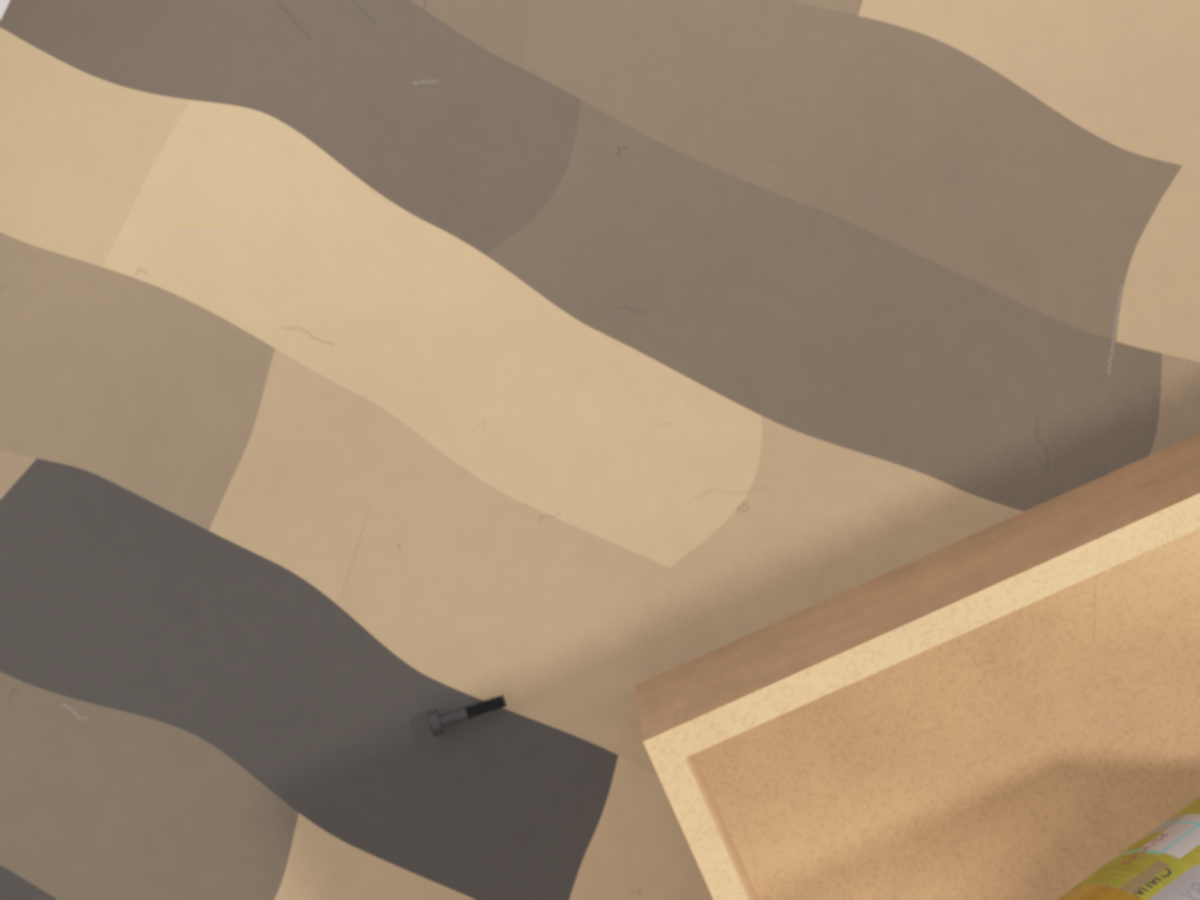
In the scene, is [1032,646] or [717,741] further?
[1032,646]

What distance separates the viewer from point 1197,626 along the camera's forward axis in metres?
0.635

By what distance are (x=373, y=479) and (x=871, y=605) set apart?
0.496 feet

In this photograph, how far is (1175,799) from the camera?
636 mm

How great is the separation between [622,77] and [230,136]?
114mm

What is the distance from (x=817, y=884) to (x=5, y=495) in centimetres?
25.8

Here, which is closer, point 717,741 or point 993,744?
point 717,741

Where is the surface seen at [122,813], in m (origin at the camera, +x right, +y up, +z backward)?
(-0.137, -0.104, -0.639)

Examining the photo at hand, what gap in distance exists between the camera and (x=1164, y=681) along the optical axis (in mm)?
635

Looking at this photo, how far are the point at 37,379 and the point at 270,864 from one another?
0.507 ft

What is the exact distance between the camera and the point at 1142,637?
0.635 meters

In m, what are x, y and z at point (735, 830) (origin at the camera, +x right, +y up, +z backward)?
(0.039, -0.109, -0.636)

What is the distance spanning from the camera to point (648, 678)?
63.9 cm

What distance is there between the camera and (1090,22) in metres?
0.638

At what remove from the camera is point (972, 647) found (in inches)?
25.02

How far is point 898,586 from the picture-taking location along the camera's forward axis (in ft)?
1.952

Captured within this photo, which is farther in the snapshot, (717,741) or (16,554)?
(16,554)
